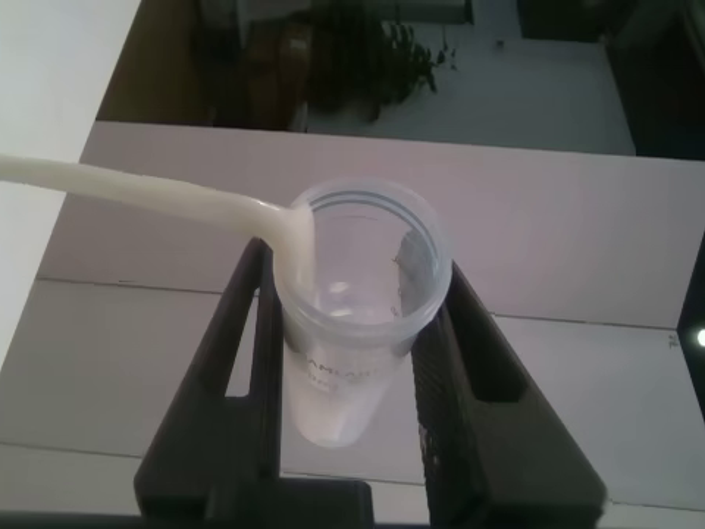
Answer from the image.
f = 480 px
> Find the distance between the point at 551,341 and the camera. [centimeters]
Roughly 121.0 centimeters.
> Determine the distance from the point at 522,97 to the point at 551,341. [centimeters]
About 300.9 centimeters apart.
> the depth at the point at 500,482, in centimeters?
6.7 centimeters or so.
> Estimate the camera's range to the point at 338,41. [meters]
The depth is 3.539 meters.
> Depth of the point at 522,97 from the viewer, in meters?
3.734 meters from the camera.
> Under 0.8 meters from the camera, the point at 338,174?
Nope.
